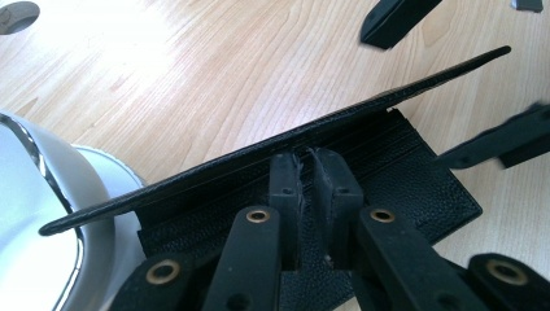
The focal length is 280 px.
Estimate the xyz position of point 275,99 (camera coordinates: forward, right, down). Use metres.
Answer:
(0.223, 0.002, -0.044)

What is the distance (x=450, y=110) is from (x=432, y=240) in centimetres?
10.5

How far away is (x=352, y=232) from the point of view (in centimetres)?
7.7

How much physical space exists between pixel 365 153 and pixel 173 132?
14.0 centimetres

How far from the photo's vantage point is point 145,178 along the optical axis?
7.78 inches

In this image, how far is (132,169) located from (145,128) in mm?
34

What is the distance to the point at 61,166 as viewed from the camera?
0.364 feet

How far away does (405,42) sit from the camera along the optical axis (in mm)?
243

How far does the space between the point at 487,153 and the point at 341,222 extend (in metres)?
0.068

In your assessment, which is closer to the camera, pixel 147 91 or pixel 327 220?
pixel 327 220

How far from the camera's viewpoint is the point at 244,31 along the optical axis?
258mm

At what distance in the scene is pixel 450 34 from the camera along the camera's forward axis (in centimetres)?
24.5

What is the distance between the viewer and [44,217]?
166mm

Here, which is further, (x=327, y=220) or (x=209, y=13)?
(x=209, y=13)

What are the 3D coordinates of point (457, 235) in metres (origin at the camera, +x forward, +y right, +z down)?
(0.171, 0.113, 0.049)

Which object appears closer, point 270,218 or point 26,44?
point 270,218

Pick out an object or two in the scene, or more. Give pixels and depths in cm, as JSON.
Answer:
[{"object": "wallet", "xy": [415, 156], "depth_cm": 18.0}]

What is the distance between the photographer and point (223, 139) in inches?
8.23
